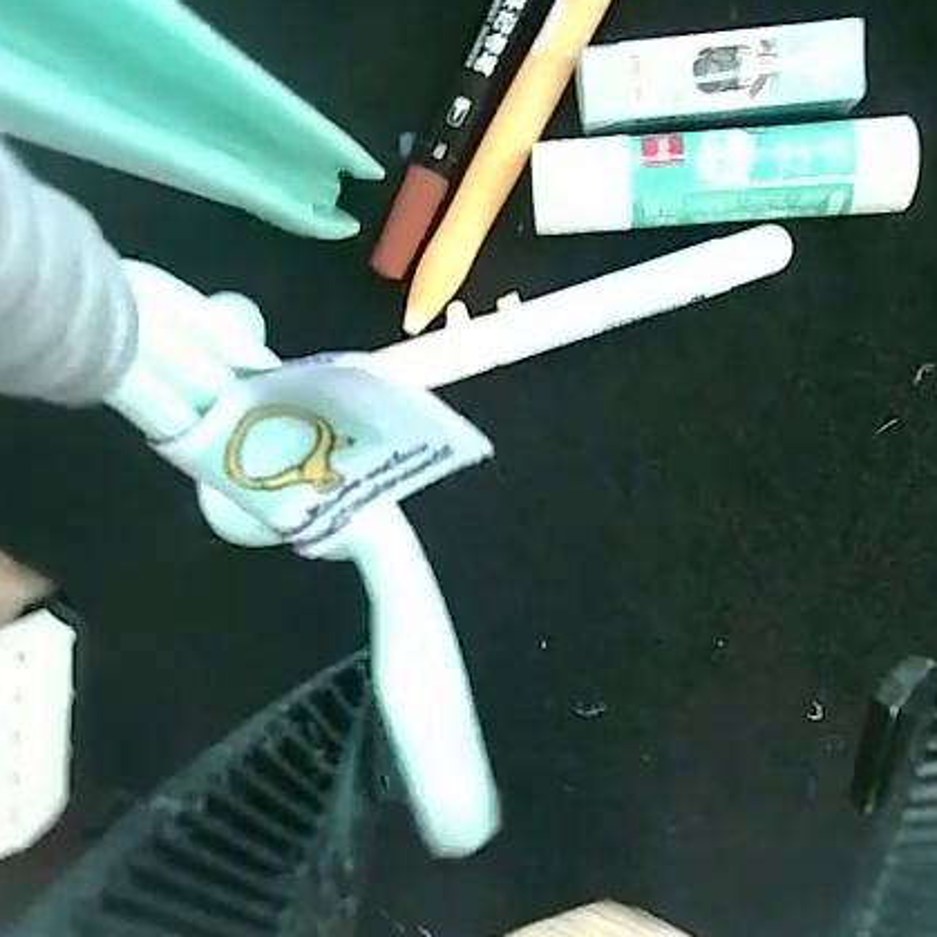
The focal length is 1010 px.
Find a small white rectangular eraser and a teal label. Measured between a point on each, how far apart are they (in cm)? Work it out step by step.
Small white rectangular eraser: pixel (718, 72), depth ≈ 23.1 cm
Teal label: pixel (730, 173), depth ≈ 23.1 cm
Offset in the image plane ≈ 2.3 cm
Depth offset = 23.1 - 23.1 = 0.0 cm
Distance = √(offset in the image plane² + depth offset²) = √(2.3² + 0.0²) = 2.3 cm
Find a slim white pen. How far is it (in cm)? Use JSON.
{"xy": [618, 303], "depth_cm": 23.1}
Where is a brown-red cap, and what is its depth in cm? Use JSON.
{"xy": [408, 222], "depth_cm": 24.1}
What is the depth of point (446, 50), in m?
0.24
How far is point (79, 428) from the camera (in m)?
0.26
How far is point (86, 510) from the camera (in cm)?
26.3
